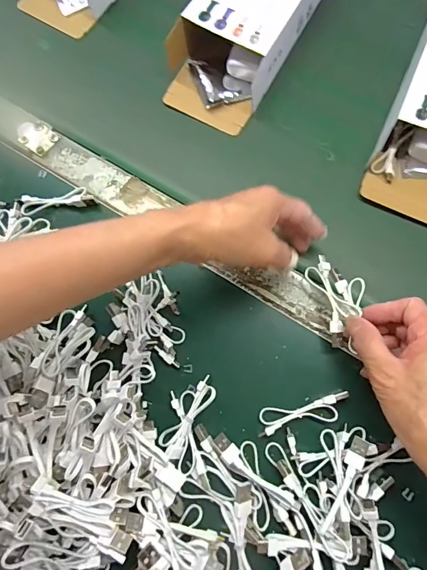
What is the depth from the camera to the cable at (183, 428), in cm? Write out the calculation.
Opposite edges: (207, 378), (168, 484)
Actual size across the view: about 9.3 cm
Size in the image = sqrt((207 - 168)^2 + (484 - 378)^2) = 113 px
Focal length: about 390 px
Distance from the camera = focal length * actual size / size in the image = 390 * 9.3 / 113 = 32.1 cm
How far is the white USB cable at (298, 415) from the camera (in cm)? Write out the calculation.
Opposite edges: (259, 416), (348, 397)
Actual size across the view: about 7.7 cm
Size in the image = sqrt((348 - 259)^2 + (416 - 397)^2) = 91 px
Distance from the camera = focal length * actual size / size in the image = 390 * 7.7 / 91 = 33.0 cm
